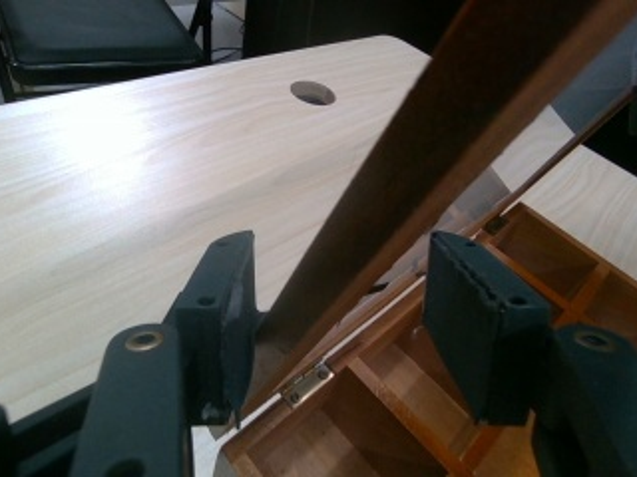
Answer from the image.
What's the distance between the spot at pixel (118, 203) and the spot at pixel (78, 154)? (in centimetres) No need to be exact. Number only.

6

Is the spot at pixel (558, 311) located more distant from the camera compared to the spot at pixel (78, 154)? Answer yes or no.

No.

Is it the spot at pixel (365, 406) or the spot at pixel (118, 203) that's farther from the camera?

spot at pixel (118, 203)

